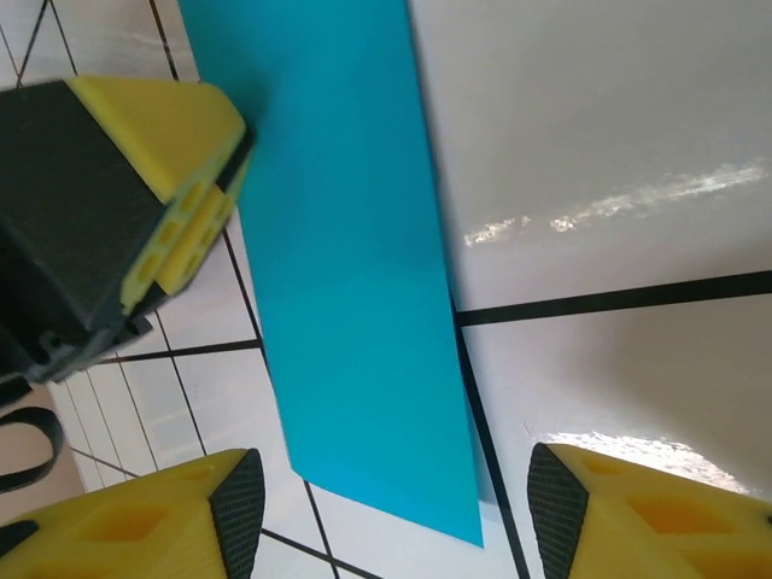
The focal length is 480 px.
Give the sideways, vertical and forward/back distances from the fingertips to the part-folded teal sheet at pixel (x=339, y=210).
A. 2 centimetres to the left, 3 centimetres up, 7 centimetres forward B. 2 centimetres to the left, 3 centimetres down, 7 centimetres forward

A.

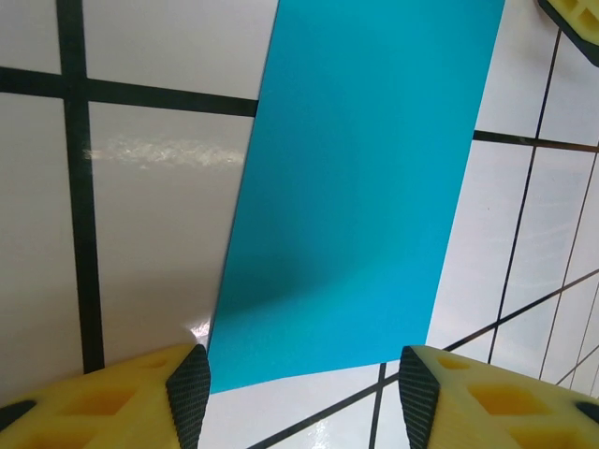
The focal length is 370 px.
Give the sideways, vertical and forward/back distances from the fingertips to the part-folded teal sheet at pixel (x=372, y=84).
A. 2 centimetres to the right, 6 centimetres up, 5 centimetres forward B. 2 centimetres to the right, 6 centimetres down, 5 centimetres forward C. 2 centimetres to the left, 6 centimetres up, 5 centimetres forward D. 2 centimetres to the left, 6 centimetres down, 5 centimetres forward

A.

